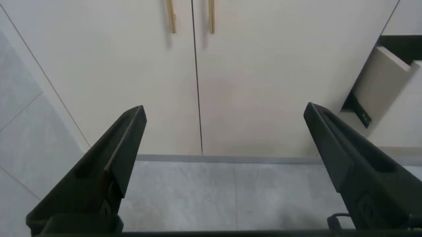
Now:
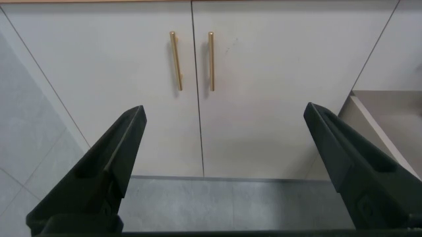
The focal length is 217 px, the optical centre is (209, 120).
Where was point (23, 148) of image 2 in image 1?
out of view
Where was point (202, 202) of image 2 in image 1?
[200, 184]
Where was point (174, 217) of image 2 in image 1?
[169, 201]
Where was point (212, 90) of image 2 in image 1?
[212, 33]
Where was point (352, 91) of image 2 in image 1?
[379, 41]
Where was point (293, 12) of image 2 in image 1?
out of view
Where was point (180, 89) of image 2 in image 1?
[173, 32]
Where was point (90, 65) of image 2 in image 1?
out of view
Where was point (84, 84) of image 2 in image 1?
[59, 30]
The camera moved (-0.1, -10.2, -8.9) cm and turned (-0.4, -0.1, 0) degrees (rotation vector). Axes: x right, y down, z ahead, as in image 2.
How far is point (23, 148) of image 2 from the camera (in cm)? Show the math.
Same point in image 1: out of view, so can't triangulate
Depth by eye: about 51.6 cm
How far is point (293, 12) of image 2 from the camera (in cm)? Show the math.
Same point in image 1: out of view, so can't triangulate
Depth by eye: about 40.7 cm
